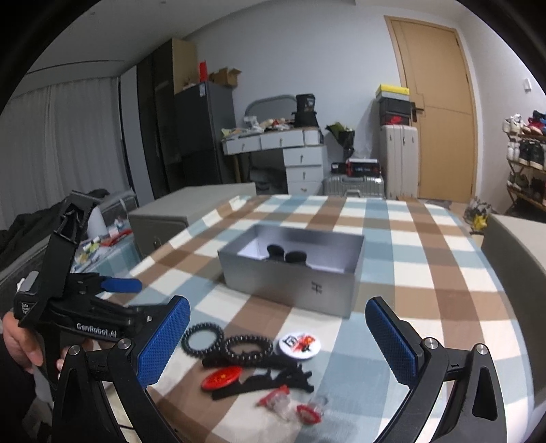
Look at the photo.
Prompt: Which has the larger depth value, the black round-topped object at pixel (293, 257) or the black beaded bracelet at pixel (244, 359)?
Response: black round-topped object

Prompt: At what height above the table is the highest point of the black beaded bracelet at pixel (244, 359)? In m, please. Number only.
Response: 0.019

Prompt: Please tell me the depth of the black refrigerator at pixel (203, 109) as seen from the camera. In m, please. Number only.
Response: 1.717

